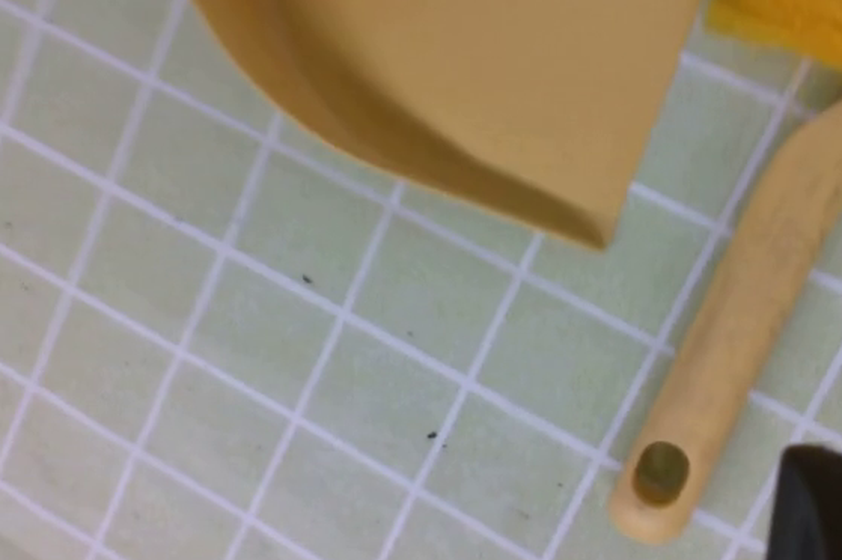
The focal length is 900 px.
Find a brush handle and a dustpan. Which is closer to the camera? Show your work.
Brush handle: at (802, 194), depth: about 24.6 cm
Dustpan: at (487, 53), depth: about 28.2 cm
Comparison: 24.6 < 28.2
Closer to the camera: brush handle
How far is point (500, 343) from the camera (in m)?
0.29
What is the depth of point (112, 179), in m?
0.32
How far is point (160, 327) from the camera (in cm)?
31.6
